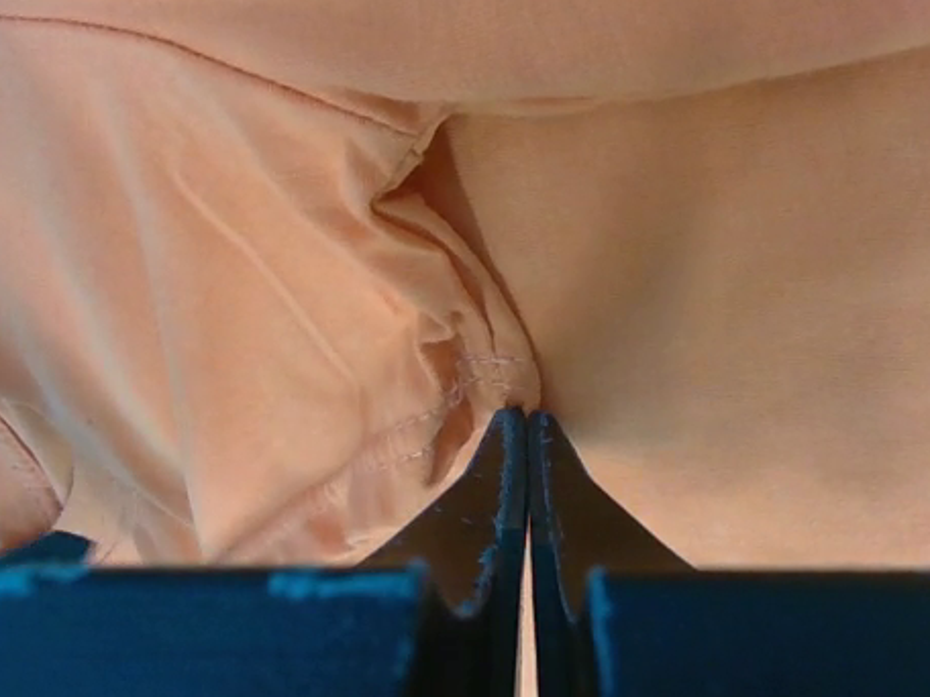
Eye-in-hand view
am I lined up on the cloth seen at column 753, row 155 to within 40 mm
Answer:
No
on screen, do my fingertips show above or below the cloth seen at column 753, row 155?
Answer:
Below
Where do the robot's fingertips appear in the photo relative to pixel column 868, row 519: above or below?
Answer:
Above
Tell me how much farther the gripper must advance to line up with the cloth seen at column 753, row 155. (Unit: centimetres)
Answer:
~0.5 cm
